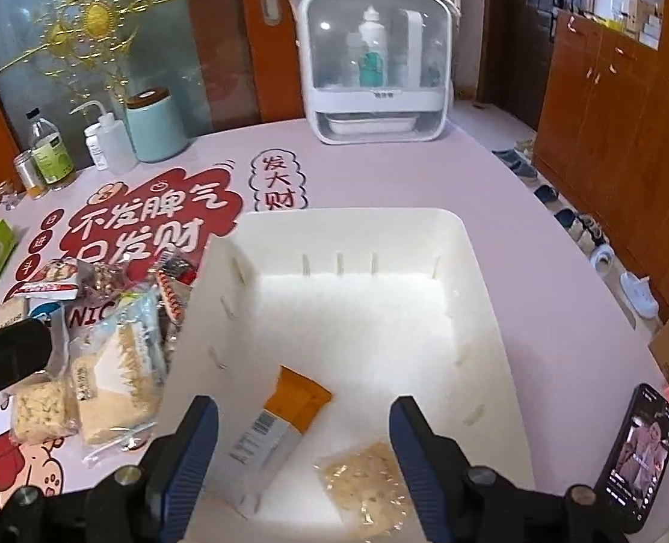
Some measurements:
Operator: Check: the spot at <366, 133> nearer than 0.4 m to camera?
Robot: No.
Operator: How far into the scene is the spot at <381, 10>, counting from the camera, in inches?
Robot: 20.2 in.
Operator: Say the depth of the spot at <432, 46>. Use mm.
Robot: 524 mm.
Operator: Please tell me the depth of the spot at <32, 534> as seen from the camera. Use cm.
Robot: 4.0 cm.
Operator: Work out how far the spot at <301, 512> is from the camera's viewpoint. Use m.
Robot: 0.239 m.
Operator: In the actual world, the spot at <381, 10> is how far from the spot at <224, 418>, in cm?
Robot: 64.6 cm.
